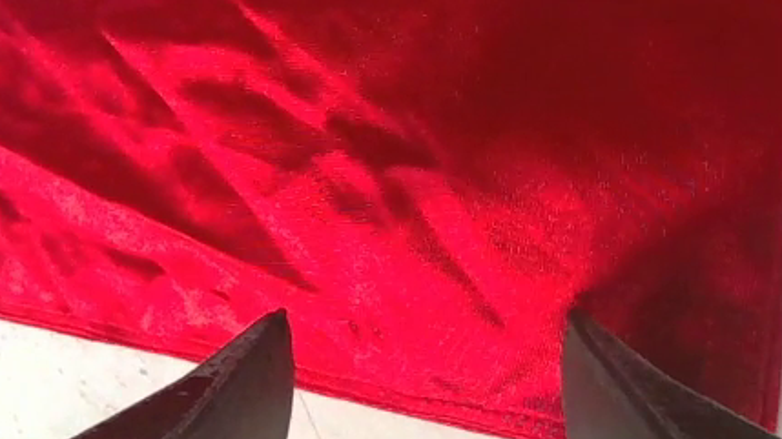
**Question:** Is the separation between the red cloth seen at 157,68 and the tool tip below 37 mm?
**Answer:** nope

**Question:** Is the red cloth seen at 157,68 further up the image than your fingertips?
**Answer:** yep

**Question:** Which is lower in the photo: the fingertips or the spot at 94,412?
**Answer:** the spot at 94,412

